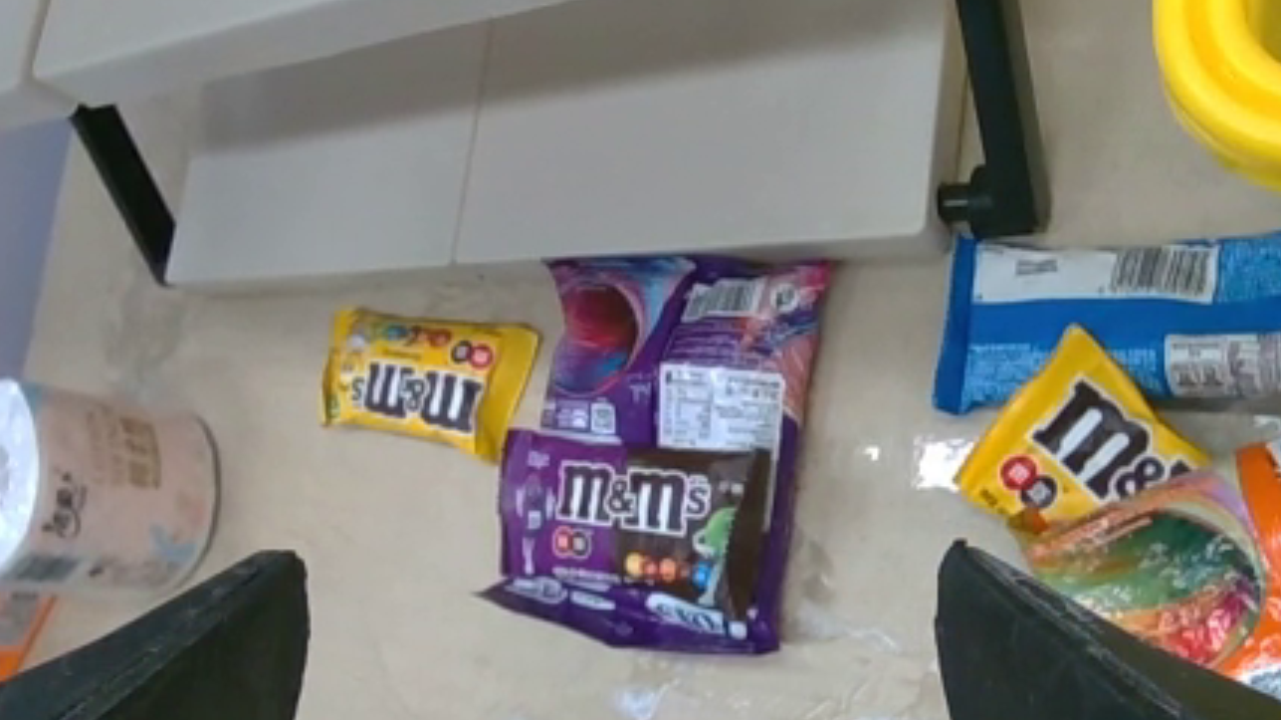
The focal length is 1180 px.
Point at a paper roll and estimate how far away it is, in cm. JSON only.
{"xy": [61, 494], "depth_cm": 58.2}
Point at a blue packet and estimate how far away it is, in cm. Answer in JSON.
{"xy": [1204, 315], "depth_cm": 35.3}
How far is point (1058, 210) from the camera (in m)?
0.412
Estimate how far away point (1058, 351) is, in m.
0.378
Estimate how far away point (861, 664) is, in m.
0.426
